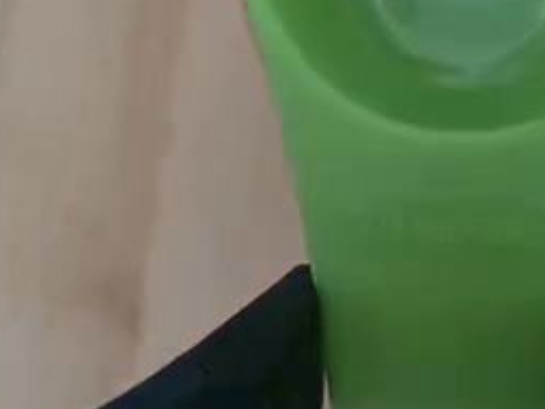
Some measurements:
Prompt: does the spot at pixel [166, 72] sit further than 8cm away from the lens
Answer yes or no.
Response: Yes

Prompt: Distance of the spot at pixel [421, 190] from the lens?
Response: Approx. 8.3cm

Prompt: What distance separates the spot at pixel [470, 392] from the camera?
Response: Approx. 9.2cm

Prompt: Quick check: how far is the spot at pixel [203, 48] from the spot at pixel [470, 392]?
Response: Approx. 12.3cm

